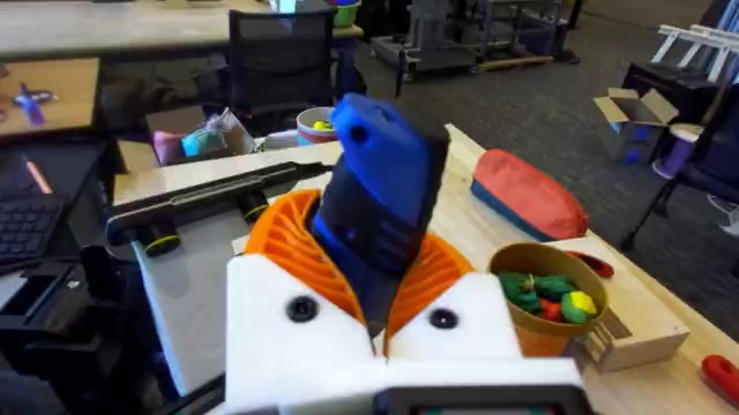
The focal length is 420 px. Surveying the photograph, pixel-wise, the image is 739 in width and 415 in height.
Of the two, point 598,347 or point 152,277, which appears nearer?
point 152,277

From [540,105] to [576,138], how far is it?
2.088 feet

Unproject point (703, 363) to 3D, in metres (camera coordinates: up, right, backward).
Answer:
(-0.199, 0.402, -0.515)

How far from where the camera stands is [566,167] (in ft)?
9.442

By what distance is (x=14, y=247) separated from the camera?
2.012 feet

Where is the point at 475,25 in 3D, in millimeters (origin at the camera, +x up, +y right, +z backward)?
(1980, 1132, -4747)

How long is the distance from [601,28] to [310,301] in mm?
7678

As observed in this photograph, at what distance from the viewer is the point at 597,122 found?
11.561 ft

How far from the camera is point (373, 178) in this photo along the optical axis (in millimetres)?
151

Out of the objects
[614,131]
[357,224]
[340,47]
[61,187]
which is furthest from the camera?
[614,131]

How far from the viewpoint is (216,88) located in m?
2.362

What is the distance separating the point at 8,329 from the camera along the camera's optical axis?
30.7 centimetres

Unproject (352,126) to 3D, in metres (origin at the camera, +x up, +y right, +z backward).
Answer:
(0.026, -0.008, -0.146)

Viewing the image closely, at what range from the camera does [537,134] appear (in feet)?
10.763

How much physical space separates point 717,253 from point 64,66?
10.155 ft

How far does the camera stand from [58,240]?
661 millimetres

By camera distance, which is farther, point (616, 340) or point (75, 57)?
point (75, 57)

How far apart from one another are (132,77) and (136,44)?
337mm

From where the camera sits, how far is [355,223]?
16.3cm

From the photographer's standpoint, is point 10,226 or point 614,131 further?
point 614,131

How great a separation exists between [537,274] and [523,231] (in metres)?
0.181

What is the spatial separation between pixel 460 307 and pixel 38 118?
1455 mm

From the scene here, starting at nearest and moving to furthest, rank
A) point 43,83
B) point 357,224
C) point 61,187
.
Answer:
point 357,224 → point 61,187 → point 43,83
